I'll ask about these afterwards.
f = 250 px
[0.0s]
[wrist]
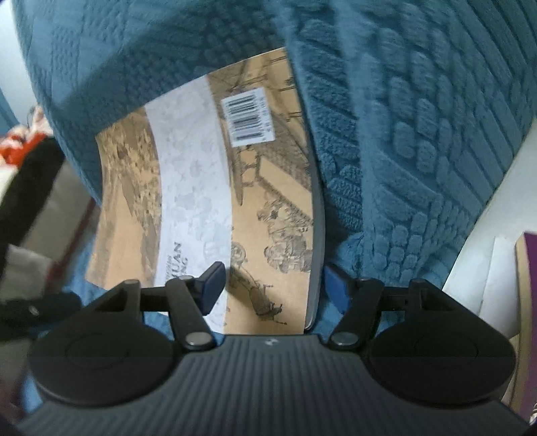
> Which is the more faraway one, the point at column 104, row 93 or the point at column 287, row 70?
point at column 104, row 93
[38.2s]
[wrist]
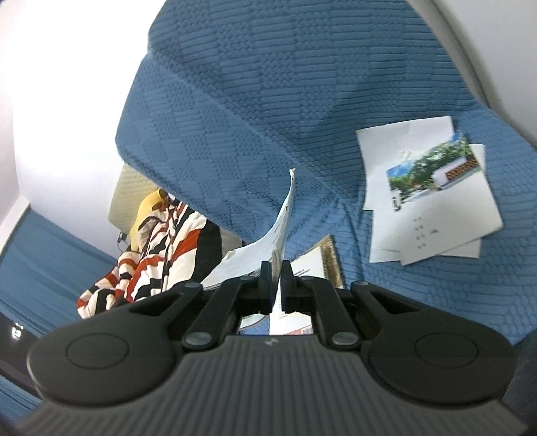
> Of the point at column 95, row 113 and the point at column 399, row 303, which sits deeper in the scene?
point at column 95, row 113
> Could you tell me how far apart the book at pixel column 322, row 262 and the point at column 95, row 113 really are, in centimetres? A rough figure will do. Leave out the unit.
188
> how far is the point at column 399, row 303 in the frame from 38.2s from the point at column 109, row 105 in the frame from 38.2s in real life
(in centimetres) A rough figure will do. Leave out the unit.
193
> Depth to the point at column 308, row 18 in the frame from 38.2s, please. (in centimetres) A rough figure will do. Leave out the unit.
28
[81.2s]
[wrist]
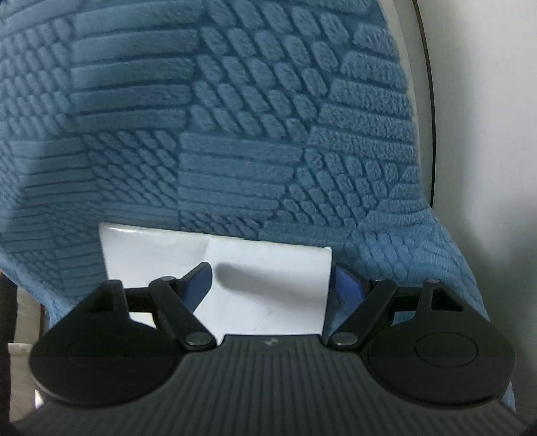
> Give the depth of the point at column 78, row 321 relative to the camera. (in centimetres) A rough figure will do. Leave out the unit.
5
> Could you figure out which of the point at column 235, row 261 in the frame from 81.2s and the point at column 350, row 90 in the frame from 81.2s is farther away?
point at column 235, row 261 in the frame from 81.2s
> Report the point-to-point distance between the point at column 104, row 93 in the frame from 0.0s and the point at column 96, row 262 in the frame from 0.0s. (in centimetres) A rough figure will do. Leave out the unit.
19
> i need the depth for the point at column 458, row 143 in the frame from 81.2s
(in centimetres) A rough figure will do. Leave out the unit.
18
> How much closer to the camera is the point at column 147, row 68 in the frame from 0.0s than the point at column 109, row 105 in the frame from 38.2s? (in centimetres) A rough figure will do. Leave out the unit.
122
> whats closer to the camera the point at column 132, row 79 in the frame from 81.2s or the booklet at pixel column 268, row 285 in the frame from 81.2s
point at column 132, row 79 in the frame from 81.2s
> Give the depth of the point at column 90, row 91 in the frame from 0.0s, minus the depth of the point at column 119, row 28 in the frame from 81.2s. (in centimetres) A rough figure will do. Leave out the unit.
12
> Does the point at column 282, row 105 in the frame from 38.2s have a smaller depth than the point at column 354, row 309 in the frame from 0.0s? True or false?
false
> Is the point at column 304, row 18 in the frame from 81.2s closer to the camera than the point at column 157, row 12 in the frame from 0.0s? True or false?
true
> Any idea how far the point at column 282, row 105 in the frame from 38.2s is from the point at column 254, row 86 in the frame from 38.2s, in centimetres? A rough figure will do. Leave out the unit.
5
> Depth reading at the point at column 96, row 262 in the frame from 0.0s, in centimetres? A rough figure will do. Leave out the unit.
23
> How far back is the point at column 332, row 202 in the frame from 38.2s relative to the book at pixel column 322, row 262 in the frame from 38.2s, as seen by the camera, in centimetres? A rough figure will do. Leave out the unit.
9
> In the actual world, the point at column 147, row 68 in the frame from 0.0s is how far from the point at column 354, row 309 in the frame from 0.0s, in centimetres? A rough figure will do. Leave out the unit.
21
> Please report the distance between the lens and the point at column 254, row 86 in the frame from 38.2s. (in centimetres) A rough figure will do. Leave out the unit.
36
